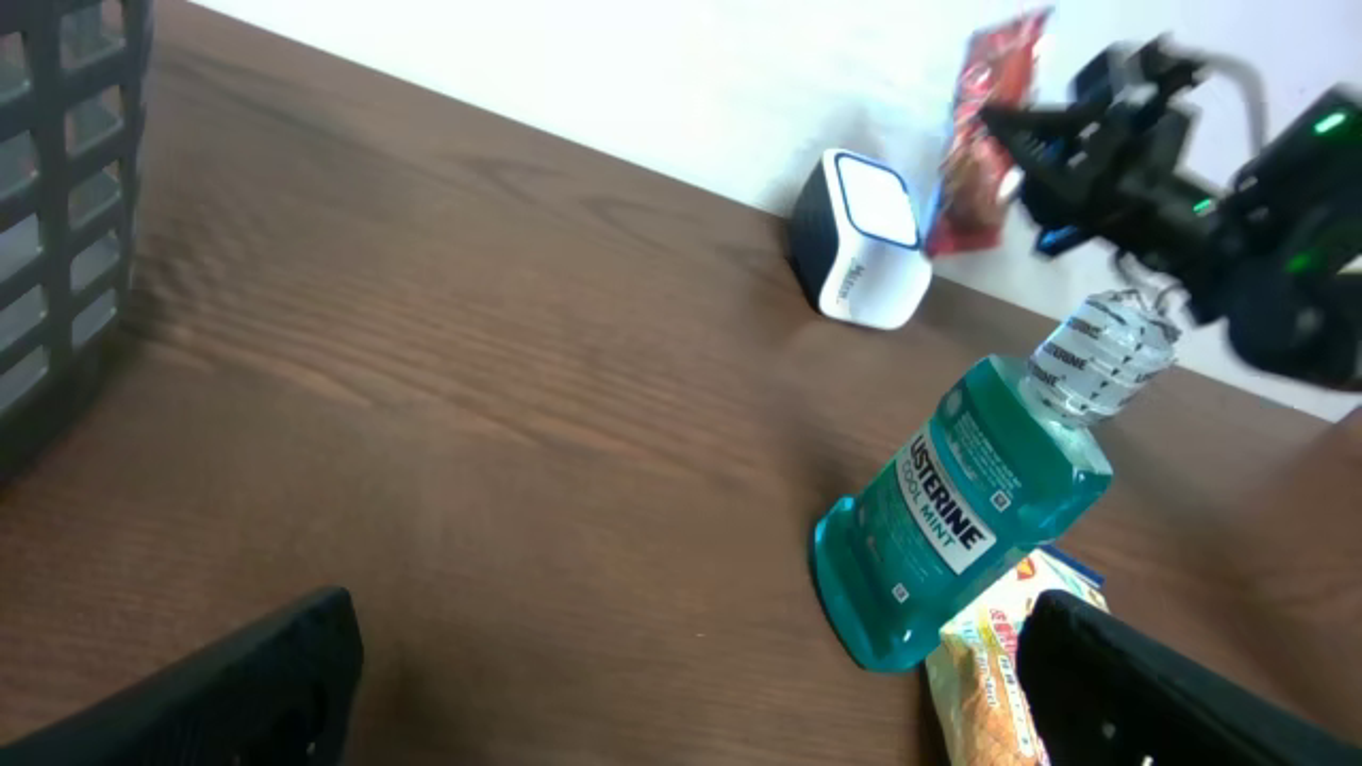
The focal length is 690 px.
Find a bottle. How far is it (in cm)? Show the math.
Location: (994, 477)
Opposite edges: (935, 414), (1057, 535)
Apparent size = sqrt((1057 - 935)^2 + (535 - 414)^2) = 172 px
Actual size ≈ 6.0 cm
Distance from the camera = focal length * actual size / apparent size = 690 * 6.0 / 172 = 24.1 cm
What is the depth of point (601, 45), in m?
0.531
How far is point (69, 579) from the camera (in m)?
0.206
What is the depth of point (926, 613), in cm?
27.3
